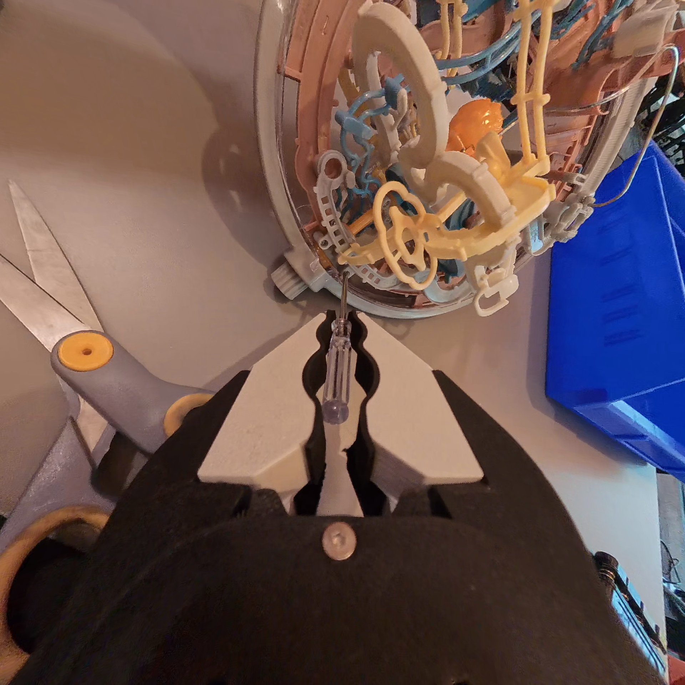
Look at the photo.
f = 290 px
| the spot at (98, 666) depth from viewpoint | 0.037 metres |
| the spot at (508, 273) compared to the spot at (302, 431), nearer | the spot at (302, 431) |
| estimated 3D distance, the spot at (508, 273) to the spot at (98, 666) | 0.183 metres |
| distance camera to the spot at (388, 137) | 0.123 metres |
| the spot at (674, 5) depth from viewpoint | 0.114 metres |
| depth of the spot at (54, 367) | 0.112 metres |
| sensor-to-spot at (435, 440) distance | 0.072 metres |
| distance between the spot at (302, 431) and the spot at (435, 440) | 0.034 metres |
